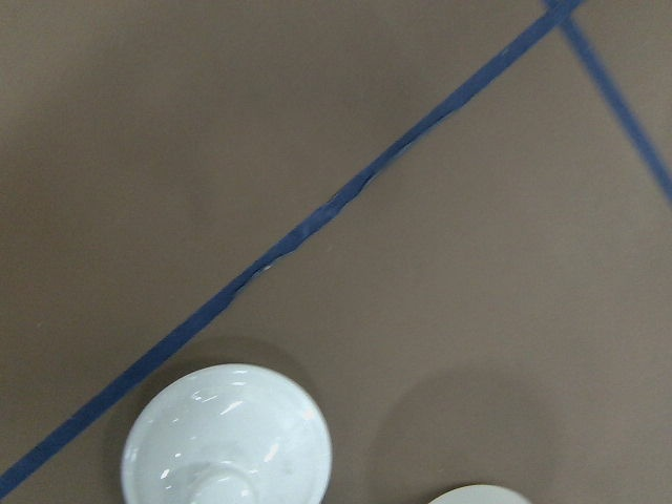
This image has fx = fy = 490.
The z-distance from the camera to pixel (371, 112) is 0.261 m.
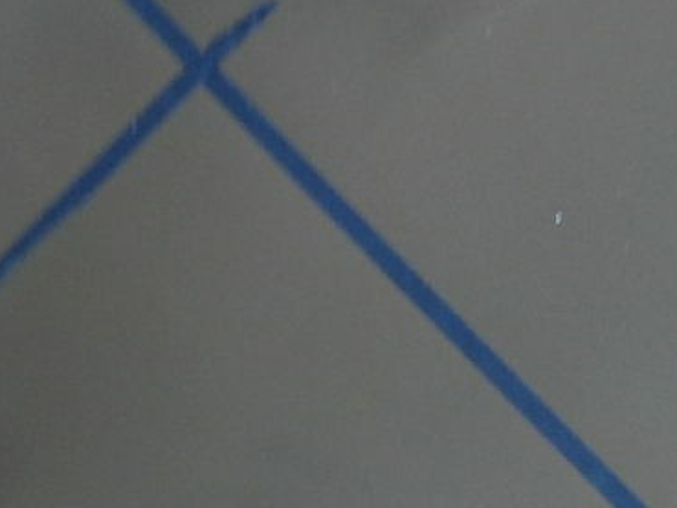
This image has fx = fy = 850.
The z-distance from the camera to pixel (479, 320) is 0.347 m.
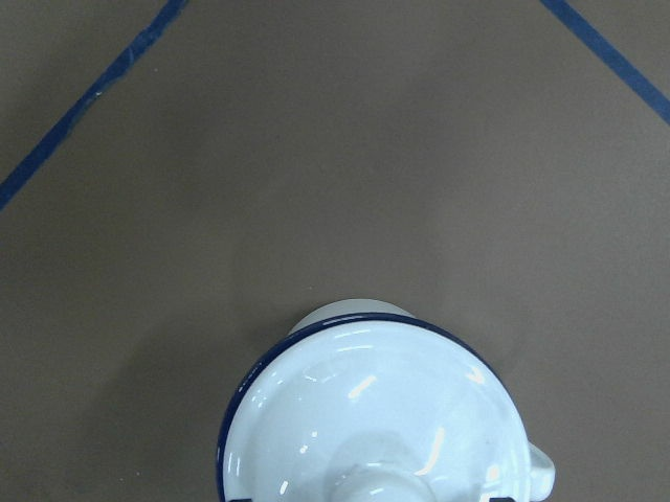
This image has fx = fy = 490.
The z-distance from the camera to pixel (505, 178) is 0.266 m.
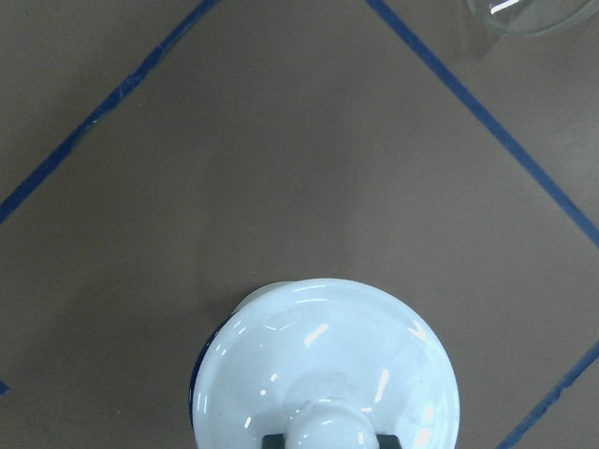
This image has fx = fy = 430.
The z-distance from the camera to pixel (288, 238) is 0.325 m.
